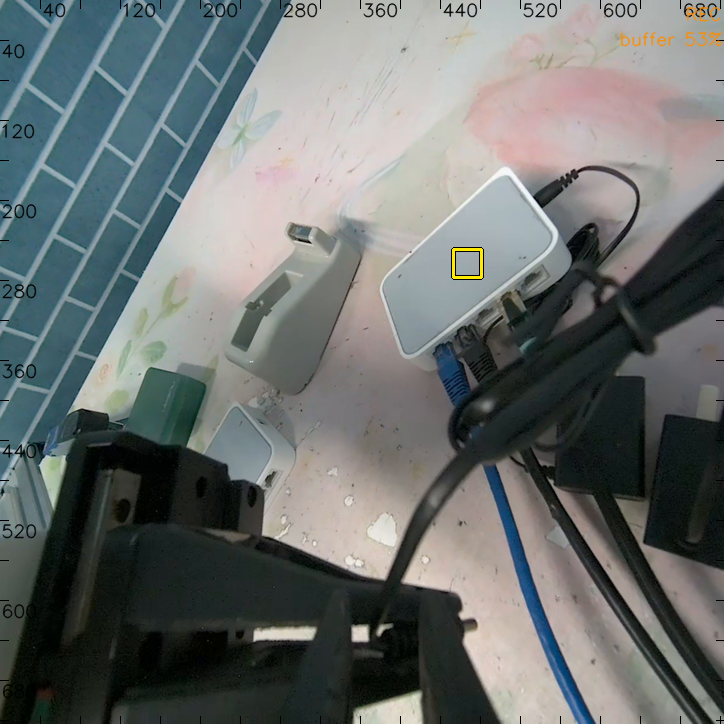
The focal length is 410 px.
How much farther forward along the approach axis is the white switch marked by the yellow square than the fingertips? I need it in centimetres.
around 17.4 centimetres
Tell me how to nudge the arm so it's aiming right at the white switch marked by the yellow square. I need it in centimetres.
right: 5.3 centimetres; up: 3.8 centimetres
